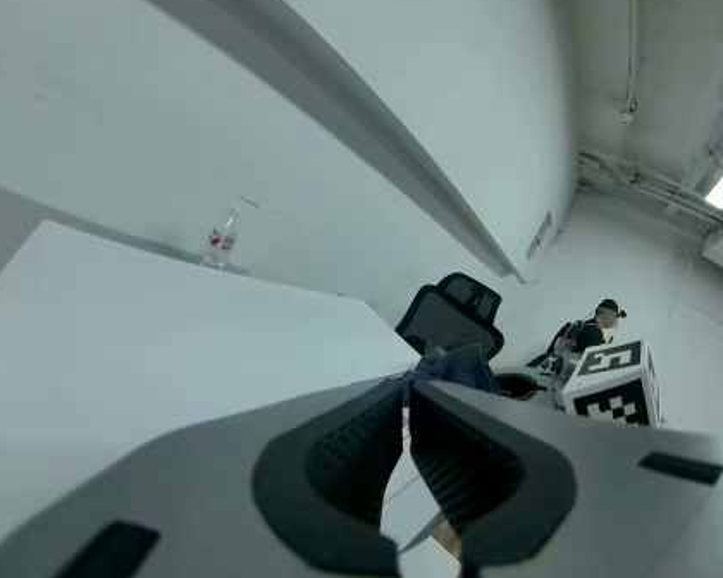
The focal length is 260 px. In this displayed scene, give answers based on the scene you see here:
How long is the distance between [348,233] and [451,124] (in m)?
0.657

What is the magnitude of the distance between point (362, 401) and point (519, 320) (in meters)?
3.716

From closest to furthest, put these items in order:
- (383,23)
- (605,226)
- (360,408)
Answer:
1. (360,408)
2. (383,23)
3. (605,226)

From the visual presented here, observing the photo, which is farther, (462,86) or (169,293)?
(462,86)

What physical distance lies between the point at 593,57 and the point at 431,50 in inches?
68.42

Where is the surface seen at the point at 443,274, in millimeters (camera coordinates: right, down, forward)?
(591, -101, 1818)

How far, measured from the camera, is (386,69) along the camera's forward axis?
0.644m

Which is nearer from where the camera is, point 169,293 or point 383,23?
point 169,293

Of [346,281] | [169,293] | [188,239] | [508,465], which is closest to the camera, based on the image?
[508,465]

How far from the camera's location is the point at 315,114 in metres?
0.758

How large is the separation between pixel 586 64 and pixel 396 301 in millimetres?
2402

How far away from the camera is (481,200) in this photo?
1383 millimetres

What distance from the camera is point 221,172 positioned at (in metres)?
0.710

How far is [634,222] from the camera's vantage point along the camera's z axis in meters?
2.261

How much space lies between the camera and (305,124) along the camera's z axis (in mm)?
763

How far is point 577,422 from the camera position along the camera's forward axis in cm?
6.0

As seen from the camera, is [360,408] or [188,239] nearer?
[360,408]

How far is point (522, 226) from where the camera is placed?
2025 millimetres

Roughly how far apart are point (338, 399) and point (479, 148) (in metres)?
1.408

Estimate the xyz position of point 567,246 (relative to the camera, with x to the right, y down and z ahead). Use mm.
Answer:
(2828, -537, 2880)

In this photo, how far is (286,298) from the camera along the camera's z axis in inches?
12.88

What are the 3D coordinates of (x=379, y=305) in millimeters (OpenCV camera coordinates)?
(105, 98, 1541)

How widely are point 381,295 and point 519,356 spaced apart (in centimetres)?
265.2
